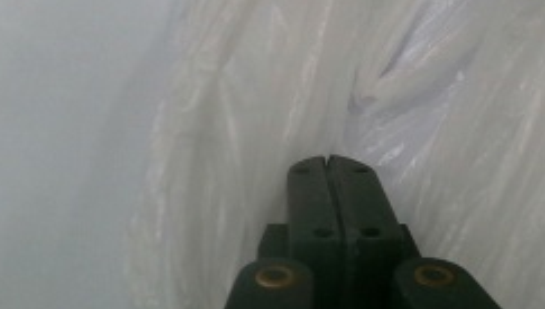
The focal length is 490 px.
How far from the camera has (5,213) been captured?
0.13m

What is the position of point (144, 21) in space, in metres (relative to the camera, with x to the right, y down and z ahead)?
(-0.036, -0.038, 0.138)

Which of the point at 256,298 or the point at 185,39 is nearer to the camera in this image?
the point at 256,298

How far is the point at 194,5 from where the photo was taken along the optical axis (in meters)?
0.13

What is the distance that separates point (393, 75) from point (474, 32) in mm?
24

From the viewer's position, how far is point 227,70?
0.407ft

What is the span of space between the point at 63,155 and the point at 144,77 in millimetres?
30

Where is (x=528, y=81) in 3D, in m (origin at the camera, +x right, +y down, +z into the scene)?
(0.064, -0.018, 0.120)

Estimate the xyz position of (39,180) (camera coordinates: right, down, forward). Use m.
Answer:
(-0.062, 0.007, 0.129)

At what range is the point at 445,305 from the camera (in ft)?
0.21

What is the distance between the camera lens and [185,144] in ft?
0.39

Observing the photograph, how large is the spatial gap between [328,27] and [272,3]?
0.02m

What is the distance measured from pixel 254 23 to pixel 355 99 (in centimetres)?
3.3

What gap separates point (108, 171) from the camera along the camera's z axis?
12.8cm

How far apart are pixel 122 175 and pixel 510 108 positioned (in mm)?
99

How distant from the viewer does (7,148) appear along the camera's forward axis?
0.433 ft

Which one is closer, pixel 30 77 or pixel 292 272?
pixel 292 272

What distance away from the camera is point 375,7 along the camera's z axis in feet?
0.41

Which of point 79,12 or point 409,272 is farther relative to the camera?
point 79,12

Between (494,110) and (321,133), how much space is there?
0.143ft

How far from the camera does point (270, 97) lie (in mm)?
123
